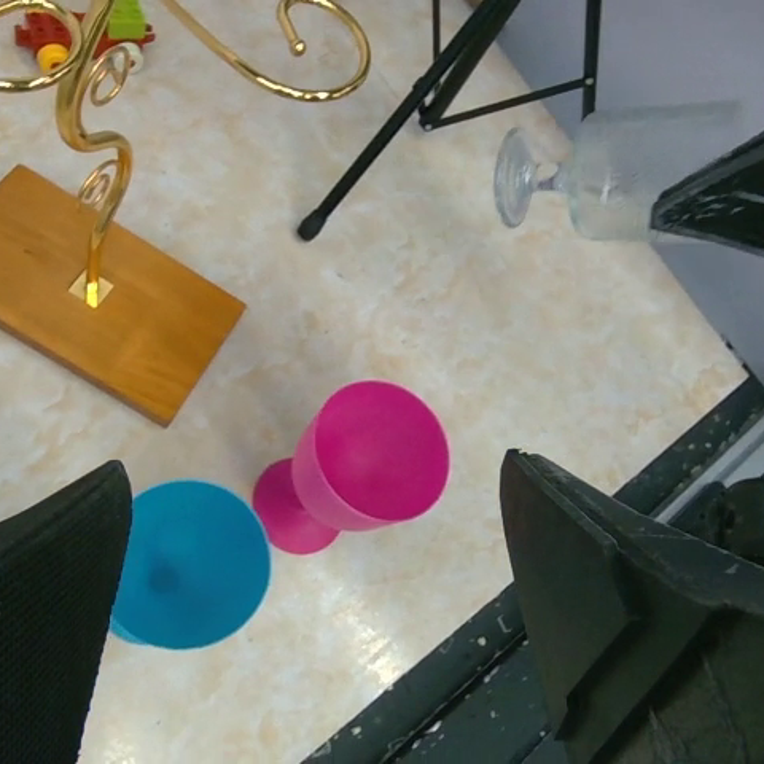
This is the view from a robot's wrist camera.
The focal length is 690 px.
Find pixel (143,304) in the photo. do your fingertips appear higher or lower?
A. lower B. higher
A
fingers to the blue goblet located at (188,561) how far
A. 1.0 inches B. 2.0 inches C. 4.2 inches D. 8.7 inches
D
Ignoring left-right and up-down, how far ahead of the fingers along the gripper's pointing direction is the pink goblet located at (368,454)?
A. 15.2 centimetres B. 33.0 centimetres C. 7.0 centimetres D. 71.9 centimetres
A
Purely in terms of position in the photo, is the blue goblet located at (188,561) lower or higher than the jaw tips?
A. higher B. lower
B
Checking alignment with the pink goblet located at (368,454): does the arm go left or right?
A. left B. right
B
